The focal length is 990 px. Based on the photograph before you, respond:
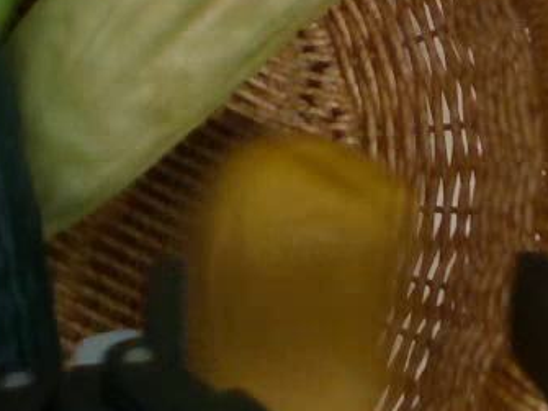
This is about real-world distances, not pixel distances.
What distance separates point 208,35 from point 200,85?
14 mm

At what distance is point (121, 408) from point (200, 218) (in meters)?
0.154

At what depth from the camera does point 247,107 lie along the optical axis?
0.289 metres

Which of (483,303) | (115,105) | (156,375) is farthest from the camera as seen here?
(483,303)

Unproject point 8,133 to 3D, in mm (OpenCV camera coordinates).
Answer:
(-58, -16, 211)

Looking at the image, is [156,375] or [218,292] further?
[218,292]

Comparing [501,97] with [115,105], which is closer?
[115,105]

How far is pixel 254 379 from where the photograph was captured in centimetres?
27.9

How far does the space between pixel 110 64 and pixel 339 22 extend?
9.6 centimetres

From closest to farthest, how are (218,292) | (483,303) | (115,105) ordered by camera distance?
(115,105), (483,303), (218,292)

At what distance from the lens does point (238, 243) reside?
283 millimetres

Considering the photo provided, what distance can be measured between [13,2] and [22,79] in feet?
0.104

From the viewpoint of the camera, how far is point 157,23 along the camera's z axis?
0.703 ft

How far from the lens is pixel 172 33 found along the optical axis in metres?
0.215

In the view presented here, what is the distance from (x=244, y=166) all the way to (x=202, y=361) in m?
0.057

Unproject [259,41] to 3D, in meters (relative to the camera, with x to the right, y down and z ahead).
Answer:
(-0.003, -0.037, 0.221)

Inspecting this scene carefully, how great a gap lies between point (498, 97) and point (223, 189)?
79mm

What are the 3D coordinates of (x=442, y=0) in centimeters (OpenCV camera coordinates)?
(4.5, -5.6, 27.3)

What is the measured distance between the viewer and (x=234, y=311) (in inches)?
11.04

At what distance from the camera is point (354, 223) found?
0.287m

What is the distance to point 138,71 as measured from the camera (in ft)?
0.718

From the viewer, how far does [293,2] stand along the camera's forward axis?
21.5 centimetres
